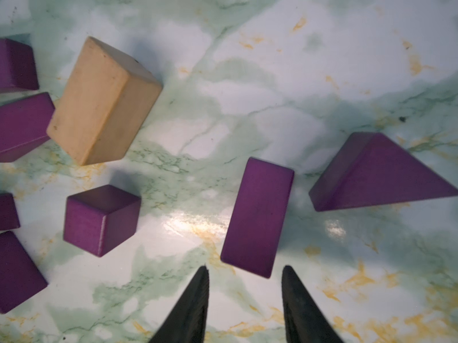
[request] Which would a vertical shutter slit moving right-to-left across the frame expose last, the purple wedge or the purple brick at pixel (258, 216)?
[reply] the purple brick
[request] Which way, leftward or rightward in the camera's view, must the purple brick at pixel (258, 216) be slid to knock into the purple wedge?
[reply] rightward
